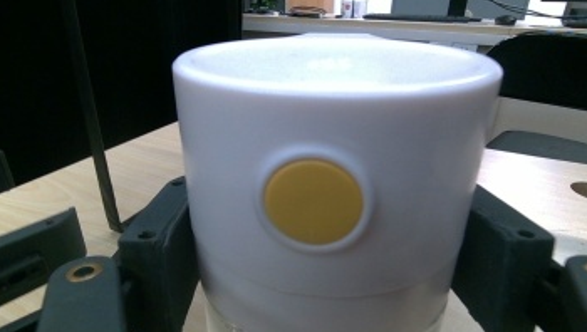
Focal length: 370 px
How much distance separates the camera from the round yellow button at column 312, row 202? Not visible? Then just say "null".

5.8 cm.

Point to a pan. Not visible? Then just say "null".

null

